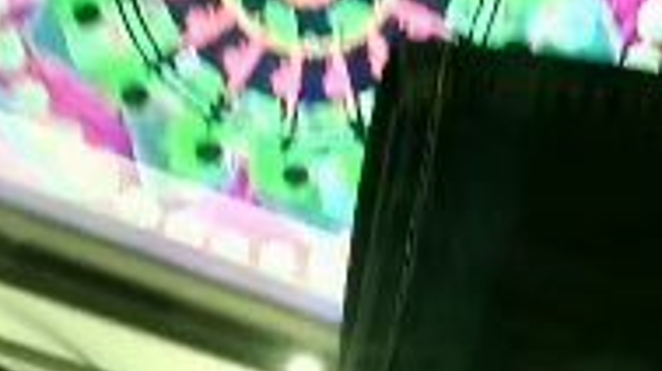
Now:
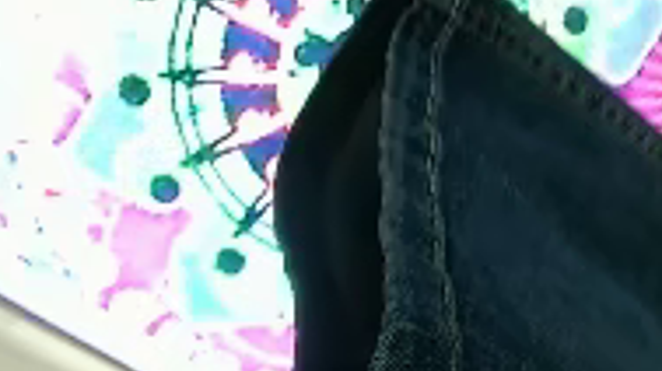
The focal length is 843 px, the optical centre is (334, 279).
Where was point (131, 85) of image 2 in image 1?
[72, 20]
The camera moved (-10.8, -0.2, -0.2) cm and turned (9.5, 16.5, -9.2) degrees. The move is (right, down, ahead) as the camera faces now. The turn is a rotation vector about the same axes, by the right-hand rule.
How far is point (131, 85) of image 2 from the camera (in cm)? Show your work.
Same point in image 1: (72, 20)
Lens distortion: small
Corrected for the turn = (72, 20) rotated by (-9.5, -16.5, 9.2) degrees = (-169, 81)
Shift in x = -169 - 131 = -300 px
Pixels from centre = -169 - 334 = -503 px
Depth = (focal length * move right - pixels from centre * move ahead) / shift = (843 * (-10.8) - (-503) * (-0.2)) / (-300) = (-9104.4 - 100.6) / (-300) = -9205 / (-300) = 30.7 cm
